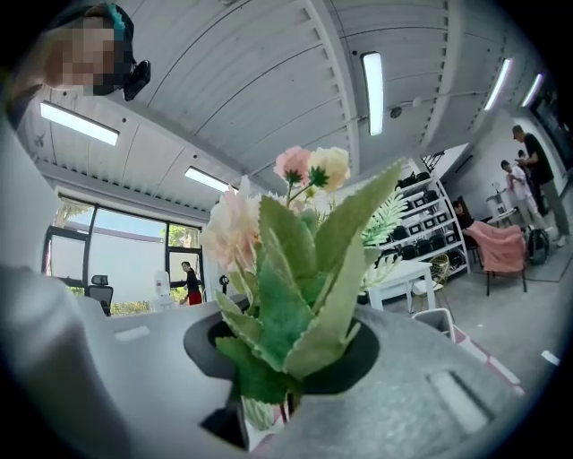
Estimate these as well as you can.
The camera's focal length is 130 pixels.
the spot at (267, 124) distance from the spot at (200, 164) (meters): 1.28
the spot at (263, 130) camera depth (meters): 1.68
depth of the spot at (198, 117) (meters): 1.24
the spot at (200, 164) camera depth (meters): 1.94
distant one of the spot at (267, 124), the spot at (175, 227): spot at (175, 227)
